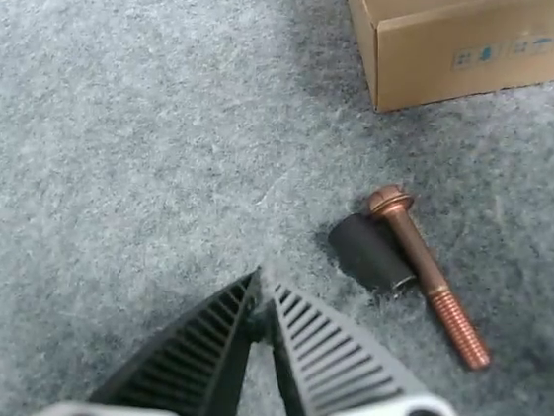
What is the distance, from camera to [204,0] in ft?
0.91

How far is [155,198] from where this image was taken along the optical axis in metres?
0.21

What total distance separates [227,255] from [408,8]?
16.3cm

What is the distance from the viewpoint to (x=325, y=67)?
23.1cm

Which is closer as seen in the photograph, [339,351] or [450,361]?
[339,351]

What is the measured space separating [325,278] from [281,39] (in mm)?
141

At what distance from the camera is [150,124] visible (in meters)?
0.24

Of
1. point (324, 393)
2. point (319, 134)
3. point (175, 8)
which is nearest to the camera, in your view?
point (324, 393)

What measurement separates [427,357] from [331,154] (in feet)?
0.31

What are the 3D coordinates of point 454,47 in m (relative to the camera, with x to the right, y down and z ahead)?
(0.070, -0.063, 0.178)

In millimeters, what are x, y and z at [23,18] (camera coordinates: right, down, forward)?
(-174, -130, 309)

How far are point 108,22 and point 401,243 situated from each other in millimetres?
234

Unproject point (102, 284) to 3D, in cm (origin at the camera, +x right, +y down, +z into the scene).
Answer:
(-7.6, 3.3, 19.5)

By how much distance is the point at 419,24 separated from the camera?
0.17 metres

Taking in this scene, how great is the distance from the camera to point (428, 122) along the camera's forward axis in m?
0.20

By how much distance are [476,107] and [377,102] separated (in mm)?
44

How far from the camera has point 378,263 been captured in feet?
0.53

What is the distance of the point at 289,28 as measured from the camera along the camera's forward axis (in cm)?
25.0

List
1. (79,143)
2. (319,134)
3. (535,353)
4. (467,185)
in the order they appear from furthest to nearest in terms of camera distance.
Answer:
(79,143) → (319,134) → (467,185) → (535,353)

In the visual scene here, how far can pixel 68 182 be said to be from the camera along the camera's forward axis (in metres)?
0.23

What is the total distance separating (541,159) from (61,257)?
212 mm

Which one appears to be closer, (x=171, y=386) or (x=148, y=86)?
(x=171, y=386)

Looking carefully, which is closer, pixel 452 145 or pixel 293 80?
pixel 452 145
